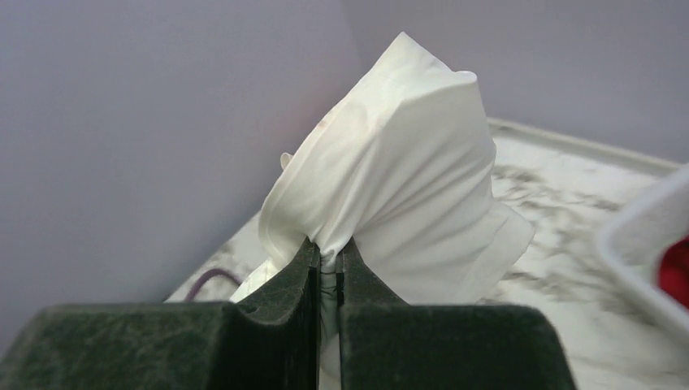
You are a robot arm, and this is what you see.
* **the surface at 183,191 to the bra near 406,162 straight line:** 61.2 centimeters
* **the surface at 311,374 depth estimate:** 7.7 centimeters
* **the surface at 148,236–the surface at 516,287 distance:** 61.2 centimeters
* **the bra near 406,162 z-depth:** 13.4 centimeters
